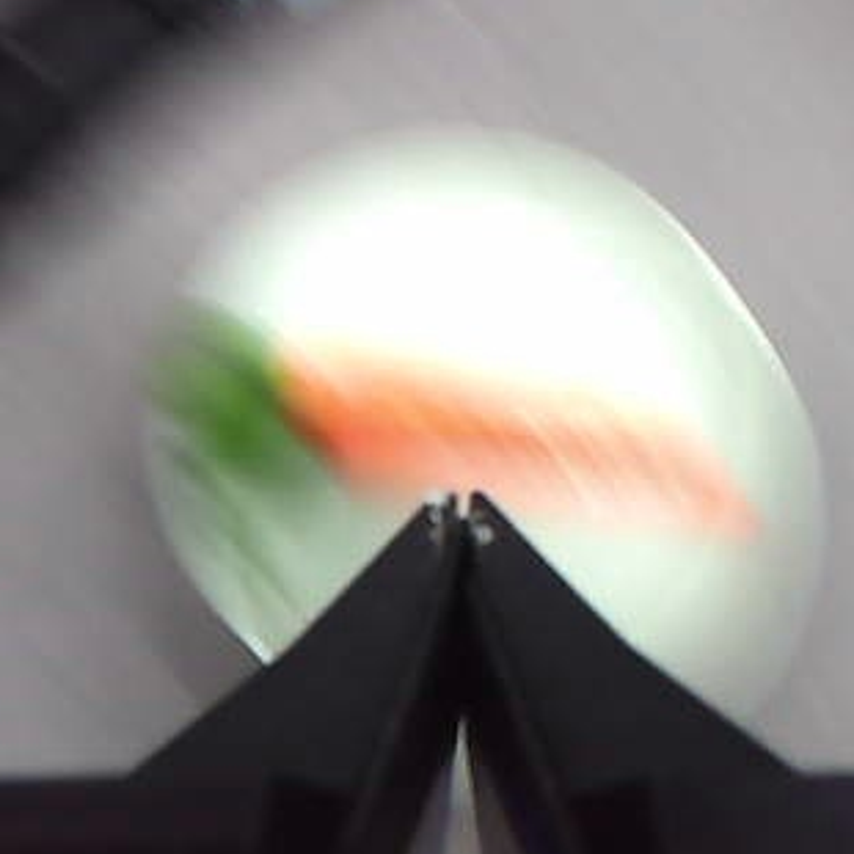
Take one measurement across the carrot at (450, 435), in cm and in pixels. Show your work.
Physical span ≈ 17.0 cm
Edges: (281, 402), (741, 492)
Span in pixels = √((741 - 281)² + (492 - 402)²) = 469 px
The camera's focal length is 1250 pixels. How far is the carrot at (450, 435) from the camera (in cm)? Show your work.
Depth = focal length · physical span / span in pixels = 1250 · 17.0 / 469 = 45.3 cm
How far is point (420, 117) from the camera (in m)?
0.544
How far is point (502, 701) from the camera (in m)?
0.094
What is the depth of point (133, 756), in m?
0.424
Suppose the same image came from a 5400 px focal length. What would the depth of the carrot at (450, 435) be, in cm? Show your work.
Depth = focal length · physical span / span in pixels = 5400 · 17.0 / 469 = 195.7 cm
